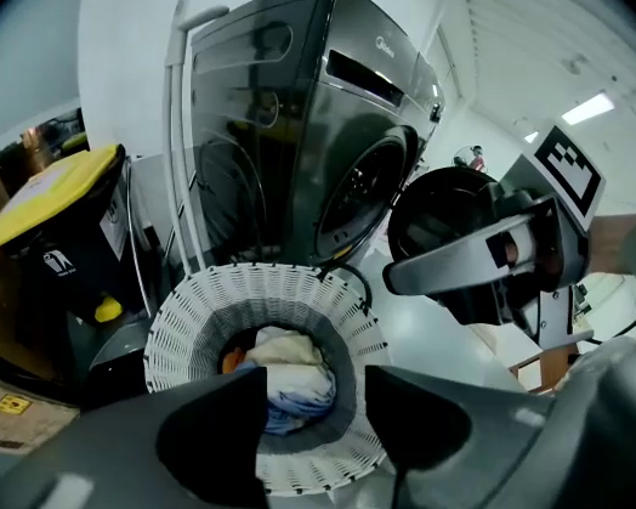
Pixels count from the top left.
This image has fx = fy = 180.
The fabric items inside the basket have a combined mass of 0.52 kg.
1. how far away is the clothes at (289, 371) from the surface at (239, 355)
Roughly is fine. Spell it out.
Eight inches.
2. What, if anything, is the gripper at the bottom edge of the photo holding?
The gripper does not appear to be holding anything between its open jaws.
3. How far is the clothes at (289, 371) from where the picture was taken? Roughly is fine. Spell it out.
Fifteen inches.
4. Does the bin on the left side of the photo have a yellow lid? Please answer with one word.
Yes
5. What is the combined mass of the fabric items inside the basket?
0.52 kg
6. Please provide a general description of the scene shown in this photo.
The photo shows a wide-angle view of an indoor space, with a round white woven basket containing fabric items positioned beyond the dark gripper jaws. A dark front-loading machine stands behind the basket, and a black bin with a yellow lid is on the left. On the right, a hand-held gripper device bearing a black-and-white square marker is visible.
